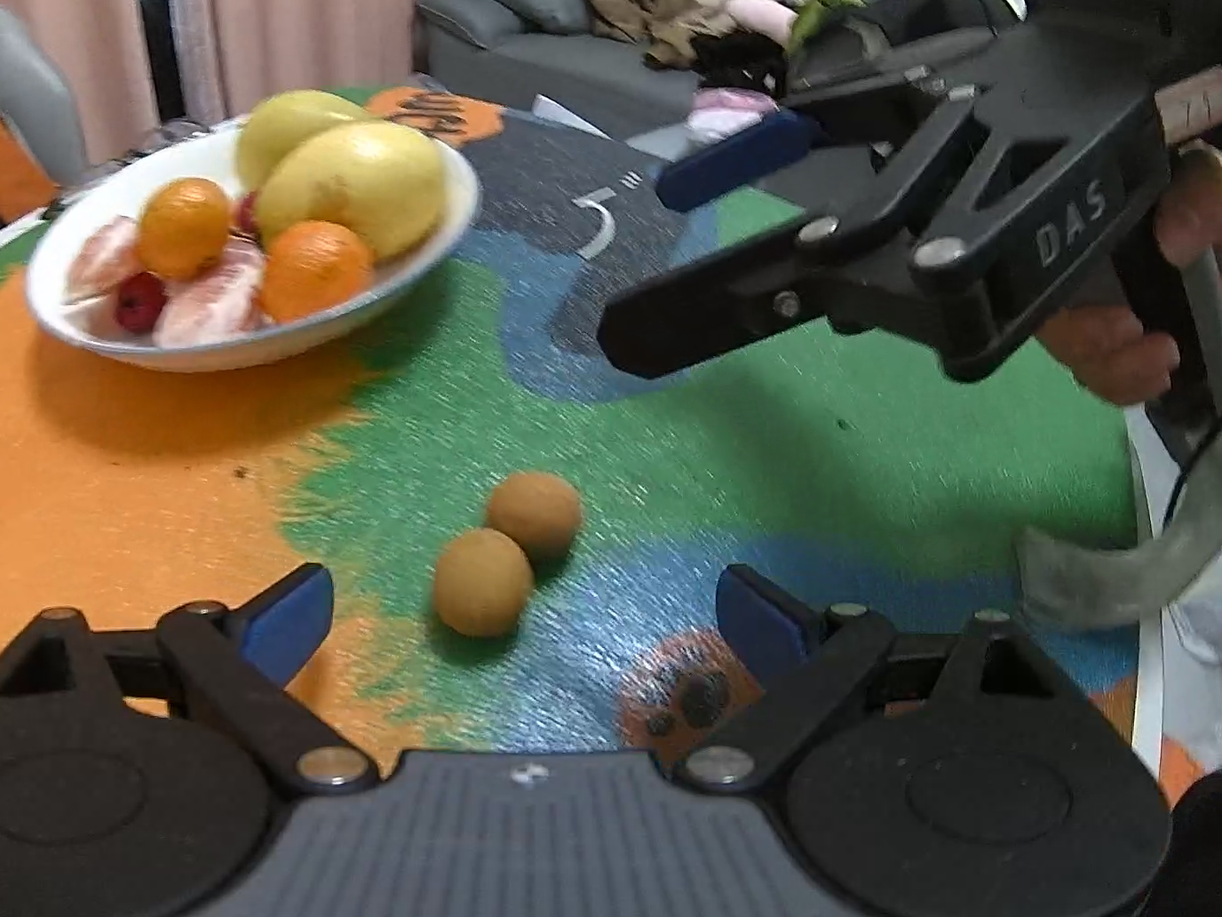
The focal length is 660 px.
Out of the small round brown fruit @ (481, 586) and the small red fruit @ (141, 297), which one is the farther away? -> It would be the small red fruit.
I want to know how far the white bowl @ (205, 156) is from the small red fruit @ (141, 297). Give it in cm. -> I get 12.6 cm.
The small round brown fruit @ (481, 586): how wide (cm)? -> Roughly 2.5 cm.
